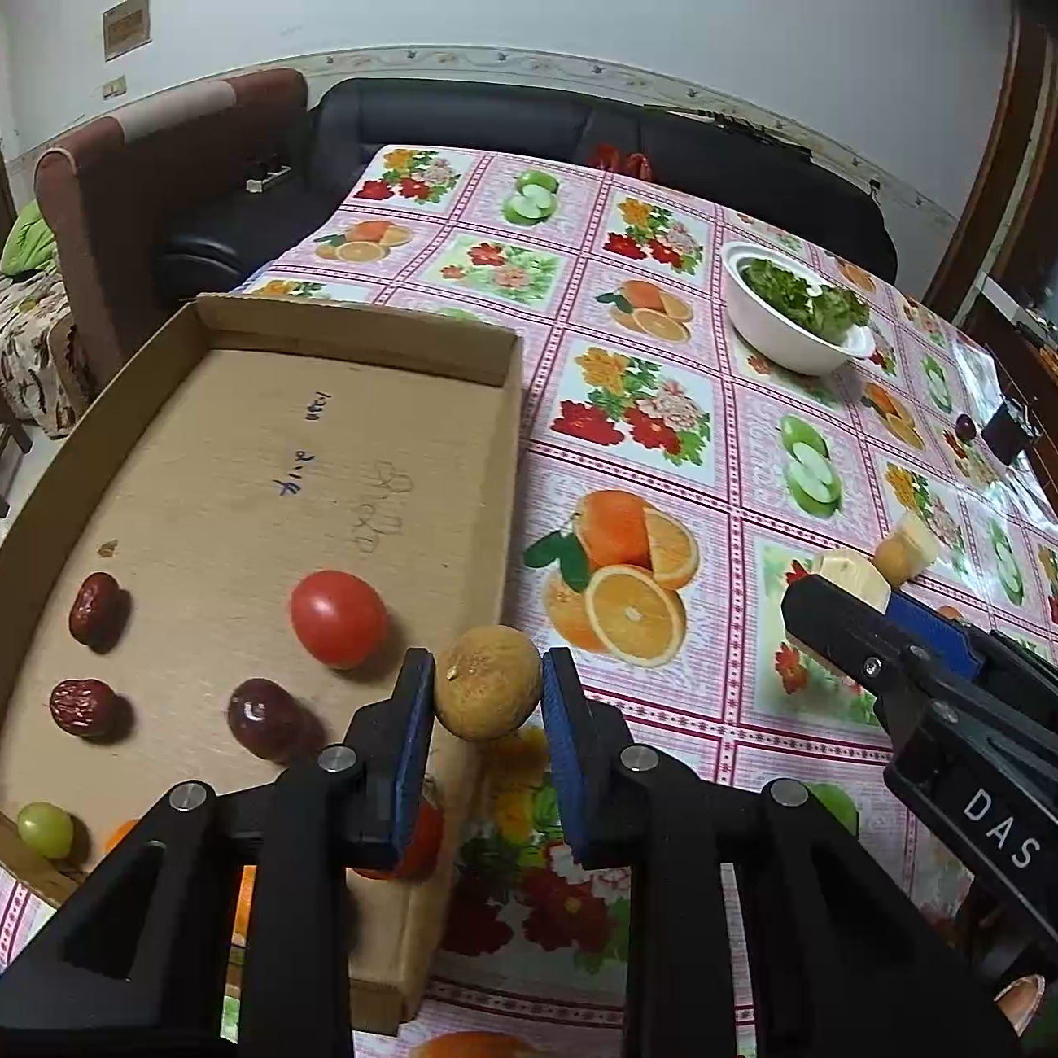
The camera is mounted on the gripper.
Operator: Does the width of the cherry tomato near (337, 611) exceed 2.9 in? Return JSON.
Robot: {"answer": false}
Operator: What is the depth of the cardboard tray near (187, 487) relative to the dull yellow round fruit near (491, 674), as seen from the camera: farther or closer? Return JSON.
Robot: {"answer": "farther"}
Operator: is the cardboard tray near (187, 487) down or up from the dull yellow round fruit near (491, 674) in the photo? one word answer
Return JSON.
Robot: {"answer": "up"}
